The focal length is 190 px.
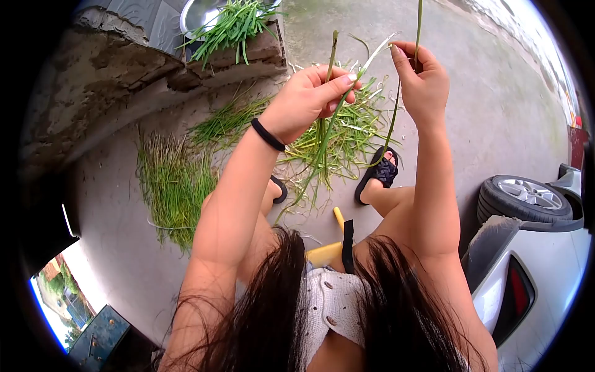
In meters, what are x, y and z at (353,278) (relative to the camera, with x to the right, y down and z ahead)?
(0.093, 0.185, 0.338)

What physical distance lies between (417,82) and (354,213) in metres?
0.66

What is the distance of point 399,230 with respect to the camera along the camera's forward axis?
0.30 meters

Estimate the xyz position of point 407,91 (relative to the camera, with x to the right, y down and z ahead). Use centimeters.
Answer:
(11.9, -11.1, 18.1)

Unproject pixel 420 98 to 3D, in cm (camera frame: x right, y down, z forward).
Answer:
(13.0, -9.9, 17.2)

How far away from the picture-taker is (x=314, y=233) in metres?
0.80

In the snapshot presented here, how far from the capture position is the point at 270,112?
0.615ft

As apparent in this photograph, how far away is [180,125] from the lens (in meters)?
0.71

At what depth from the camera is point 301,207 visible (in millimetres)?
782

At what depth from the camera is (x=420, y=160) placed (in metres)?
0.22

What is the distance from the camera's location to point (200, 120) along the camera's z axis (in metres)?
0.70

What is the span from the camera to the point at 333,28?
1.891 ft

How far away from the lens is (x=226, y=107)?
0.67 metres

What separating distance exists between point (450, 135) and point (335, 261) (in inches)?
30.03

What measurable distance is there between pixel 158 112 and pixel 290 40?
0.71m
